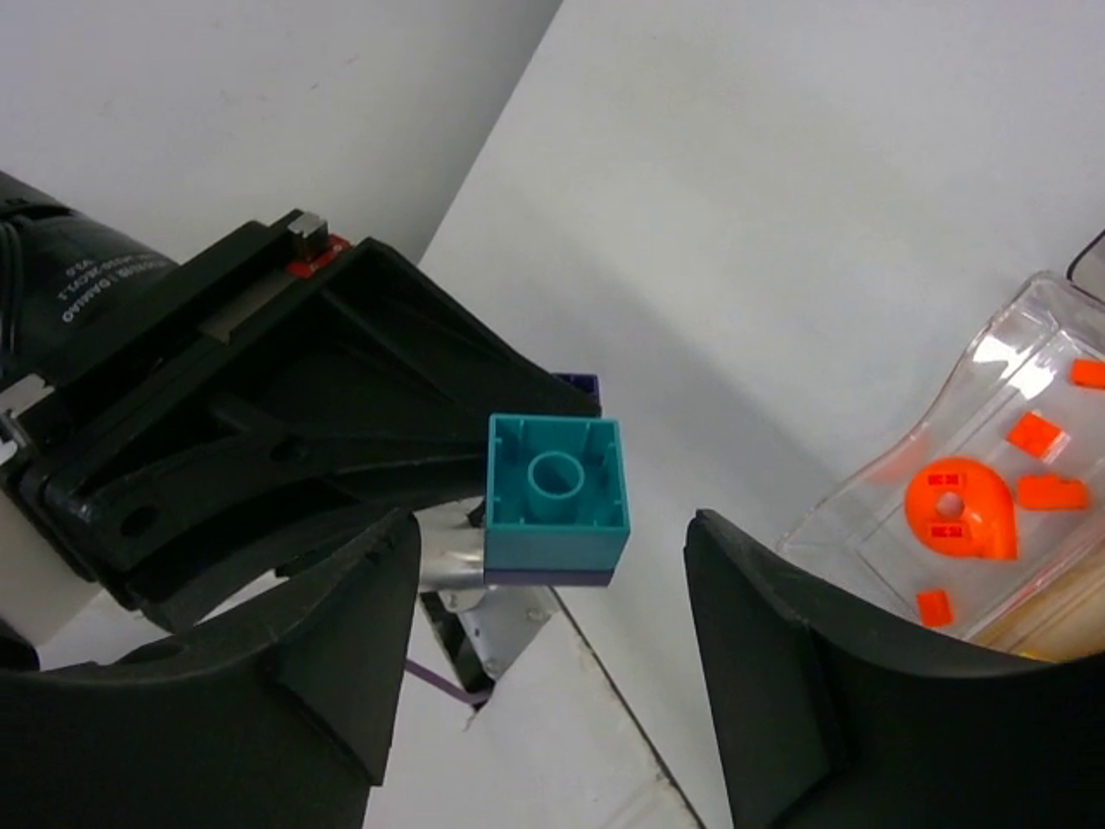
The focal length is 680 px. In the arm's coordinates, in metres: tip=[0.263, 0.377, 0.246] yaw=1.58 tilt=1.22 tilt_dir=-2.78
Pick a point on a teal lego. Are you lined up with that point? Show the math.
Teal lego: at (556, 493)
Going straight down, the gripper lands at: (564, 526)
Offset right in the picture ≈ -0.005 m
Offset up in the picture ≈ 0.008 m
Picture right, in the arm's axes = (cos(yaw), sin(yaw)) = (cos(1.58), sin(1.58)) = (-0.009, 1.000)
Picture up, in the arm's axes = (-sin(yaw), cos(yaw)) = (-1.000, -0.009)
Move = offset right · picture right + offset up · picture up = -0.005 · (-0.009, 1.000) + 0.008 · (-1.000, -0.009) = (-0.008, -0.005) m
New position = tip + move = (0.263, 0.377) + (-0.008, -0.005) = (0.255, 0.372) m
Distance to move = √((-0.008)² + (-0.005)²) = 0.009 m
Lined up (within 0.02 m)? 0.009 < 0.02, so yes
